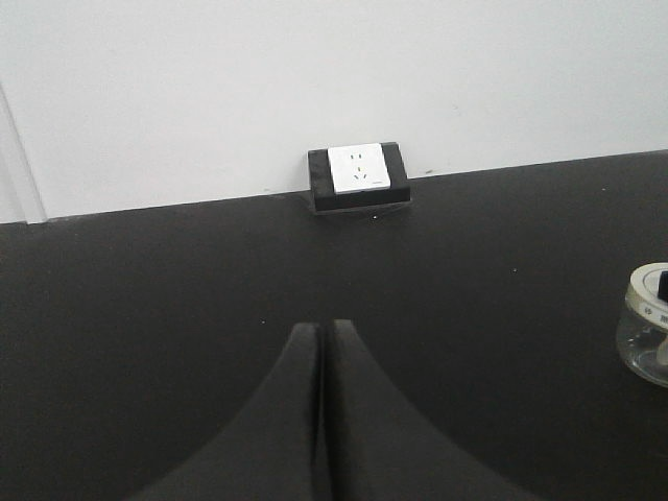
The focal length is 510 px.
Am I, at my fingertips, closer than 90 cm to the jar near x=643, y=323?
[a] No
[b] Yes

b

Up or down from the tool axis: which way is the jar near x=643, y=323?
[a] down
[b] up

a

